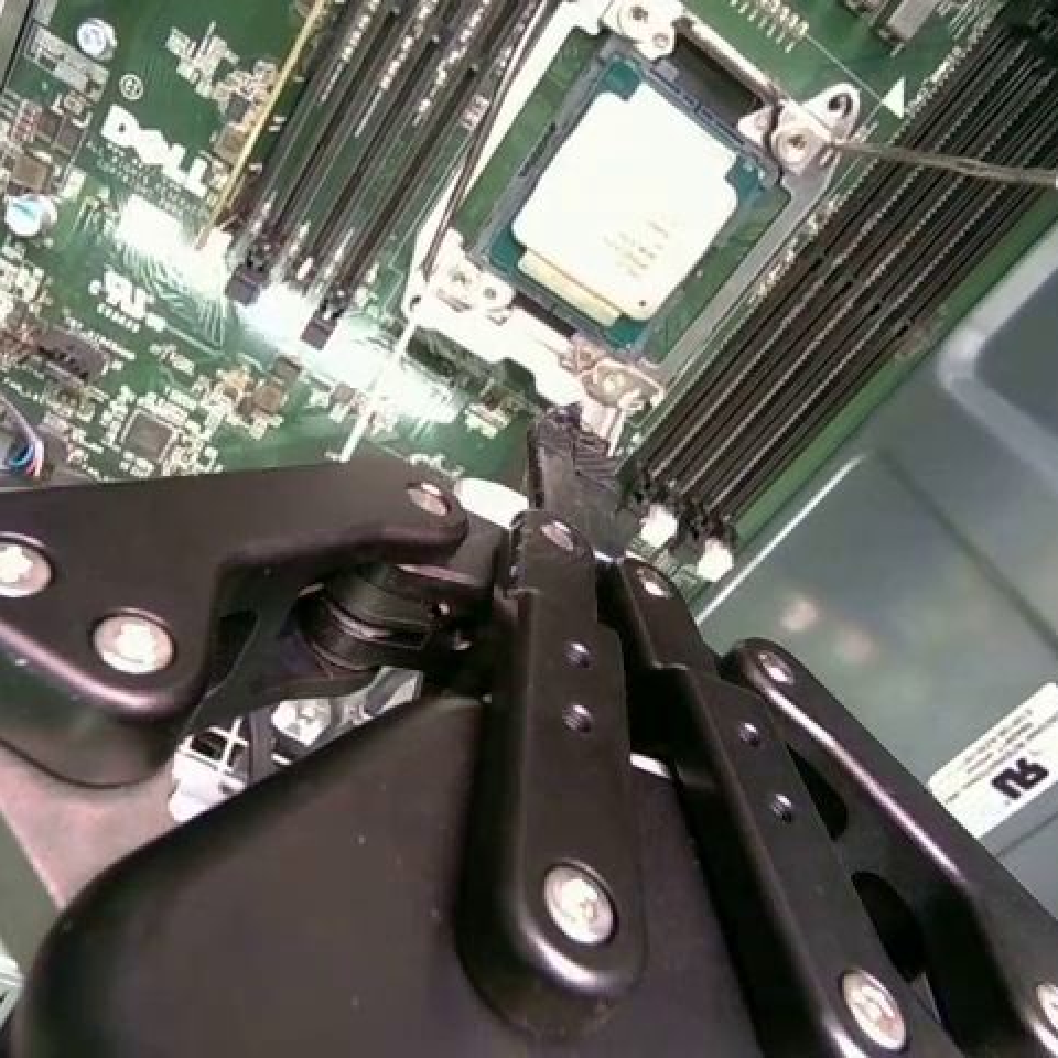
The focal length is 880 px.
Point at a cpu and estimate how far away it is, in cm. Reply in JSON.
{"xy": [635, 201], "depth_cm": 20.4}
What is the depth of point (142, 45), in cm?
19.5
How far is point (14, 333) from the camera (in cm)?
22.8
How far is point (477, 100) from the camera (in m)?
0.199
